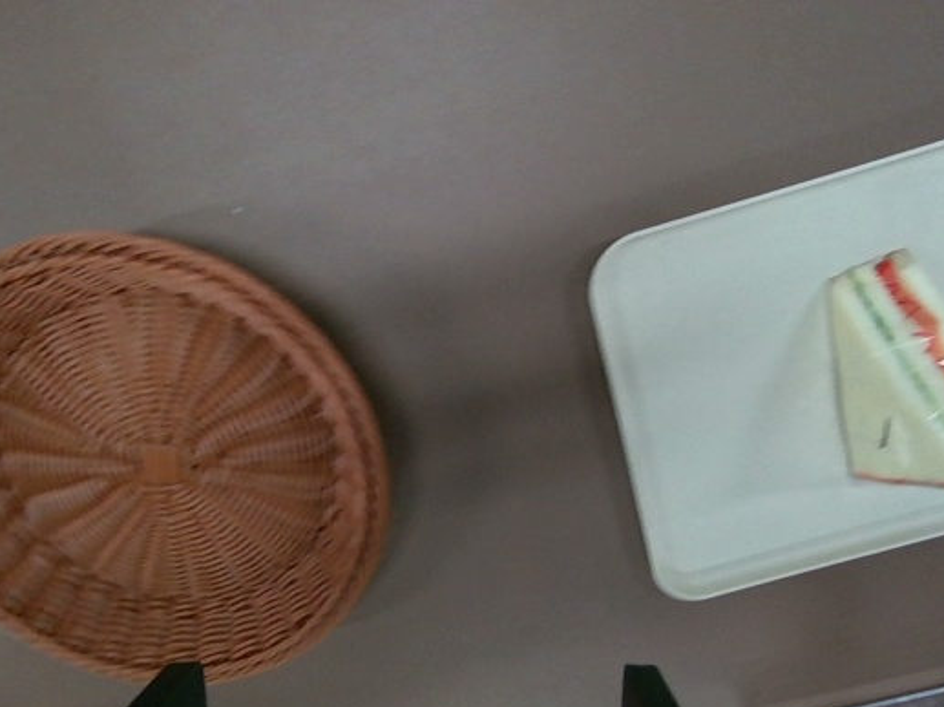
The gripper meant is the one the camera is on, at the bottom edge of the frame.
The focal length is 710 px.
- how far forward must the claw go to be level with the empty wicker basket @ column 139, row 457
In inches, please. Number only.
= 11.8
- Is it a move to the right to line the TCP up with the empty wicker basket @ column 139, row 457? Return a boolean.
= False
